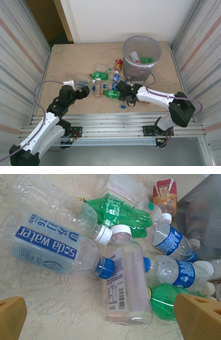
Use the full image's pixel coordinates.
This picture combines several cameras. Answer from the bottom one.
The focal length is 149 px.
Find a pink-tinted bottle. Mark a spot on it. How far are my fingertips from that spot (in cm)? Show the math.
Where the fingertips would meet: pixel (98, 301), depth ~ 9.4 cm
Pink-tinted bottle: pixel (127, 278), depth ~ 20.7 cm
Ahead = object depth - fingertip depth = 20.7 - 9.4 = 11.3 cm
Right of the fingertips ~ 4.2 cm
Down from the fingertips ~ 1.0 cm
Straight-line distance = sqrt(ahead**2 + right**2 + down**2) = sqrt(11.3**2 + 4.2**2 + 1.0**2) = 12.1 cm
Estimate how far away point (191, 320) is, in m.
0.07
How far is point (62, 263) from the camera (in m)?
0.19
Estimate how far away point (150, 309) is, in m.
0.20
